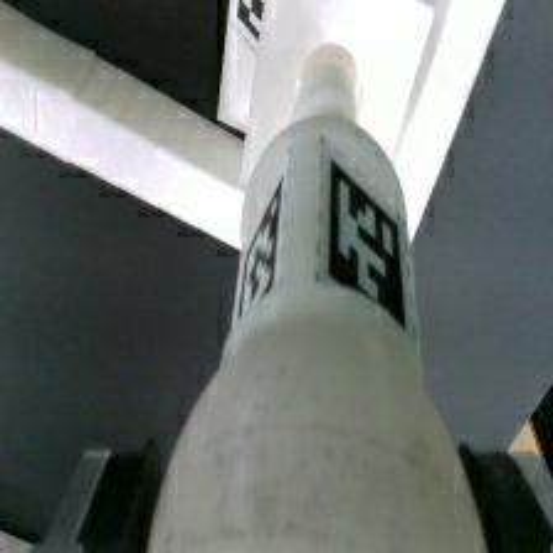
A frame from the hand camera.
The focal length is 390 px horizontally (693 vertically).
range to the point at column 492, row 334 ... 10.4 in
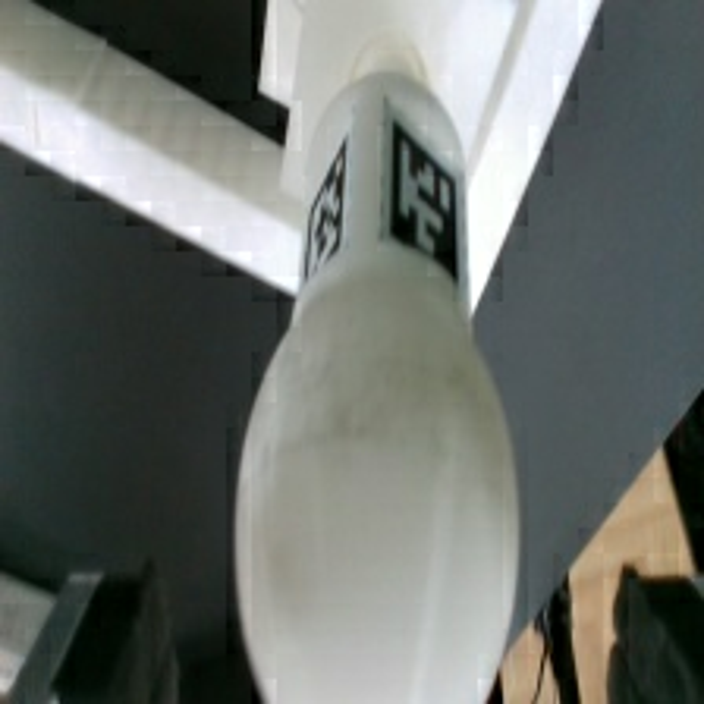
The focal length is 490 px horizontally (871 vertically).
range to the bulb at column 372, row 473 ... 3.3 in
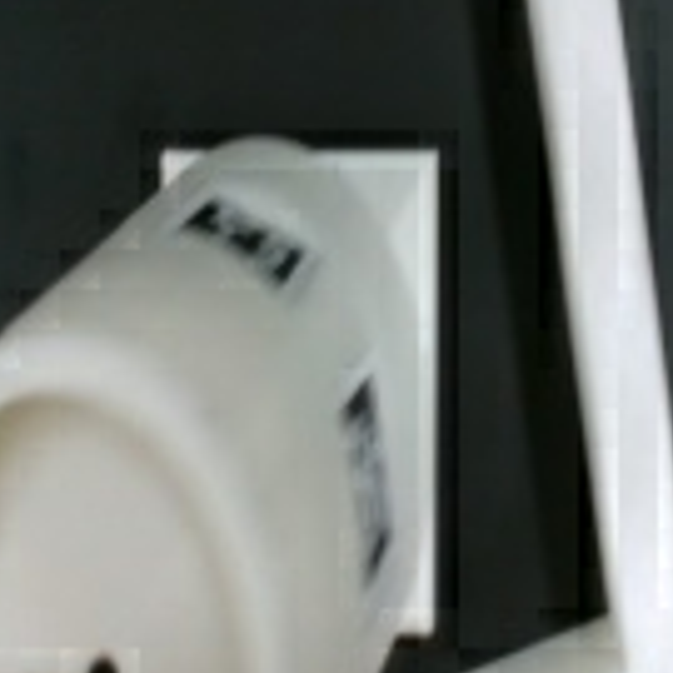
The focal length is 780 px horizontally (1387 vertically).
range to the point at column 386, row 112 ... 9.9 in
